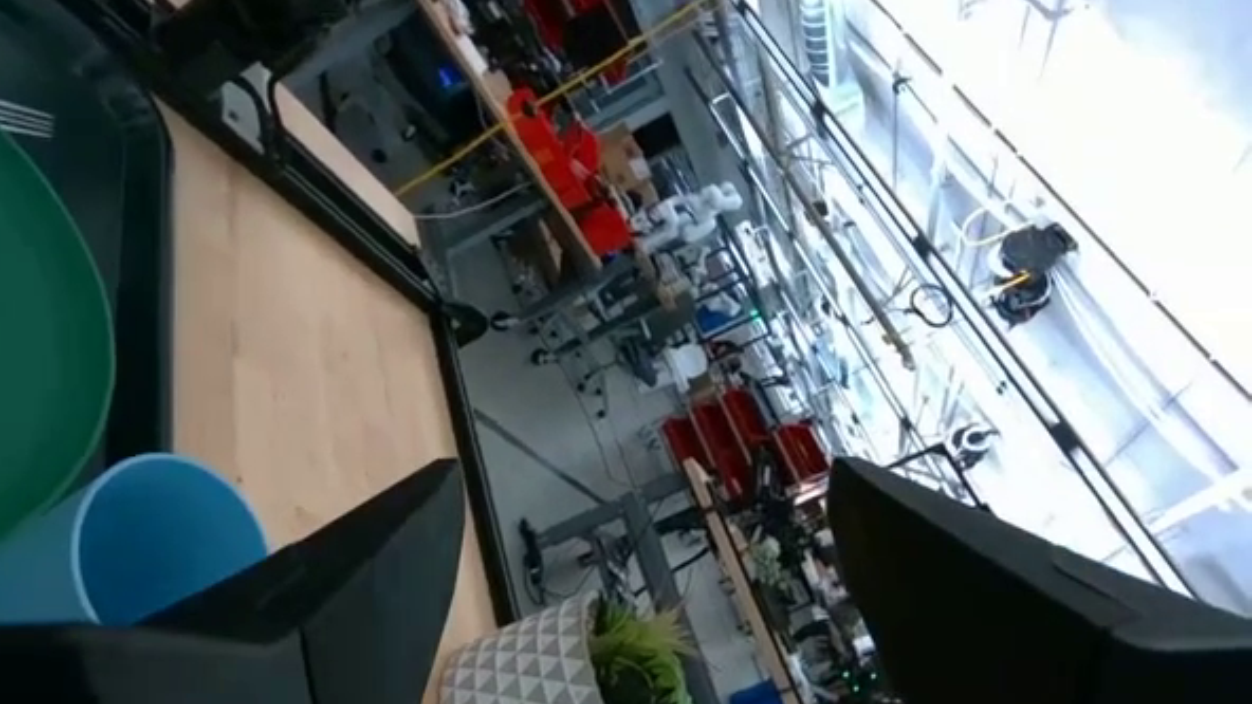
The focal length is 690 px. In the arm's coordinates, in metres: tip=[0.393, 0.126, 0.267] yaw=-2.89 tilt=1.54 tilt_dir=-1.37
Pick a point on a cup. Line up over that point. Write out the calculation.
Cup: at (153, 546)
Going straight down, the gripper lands: below the picture
Error right in the picture ≈ 0.004 m
Error up in the picture ≈ 0.117 m
Picture right, in the arm's axes = (cos(yaw), sin(yaw)) = (cos(-2.89), sin(-2.89)) = (-0.969, -0.249)
Picture up, in the arm's axes = (-sin(yaw), cos(yaw)) = (0.249, -0.969)
Move = error right · picture right + error up · picture up = 0.004 · (-0.969, -0.249) + 0.117 · (0.249, -0.969) = (0.025, -0.114) m
Goal = tip + move = (0.393, 0.126) + (0.025, -0.114) = (0.418, 0.012) m
Distance to move = √(0.025² + (-0.114)²) = 0.117 m
Already lined up (within 0.02 m)? 0.117 ≥ 0.02, so no
